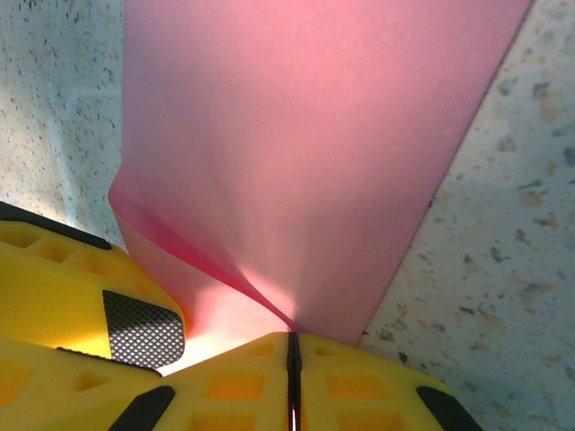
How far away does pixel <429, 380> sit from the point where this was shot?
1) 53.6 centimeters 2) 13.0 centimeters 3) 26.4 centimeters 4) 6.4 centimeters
4)
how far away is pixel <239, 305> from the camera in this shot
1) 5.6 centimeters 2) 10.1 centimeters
2)
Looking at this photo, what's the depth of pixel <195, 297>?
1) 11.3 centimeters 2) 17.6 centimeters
1)
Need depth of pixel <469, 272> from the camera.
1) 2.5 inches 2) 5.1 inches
1)
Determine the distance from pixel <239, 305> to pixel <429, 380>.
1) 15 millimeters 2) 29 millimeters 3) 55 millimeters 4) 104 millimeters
3)
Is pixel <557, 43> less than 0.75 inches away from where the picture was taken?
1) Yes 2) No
2)
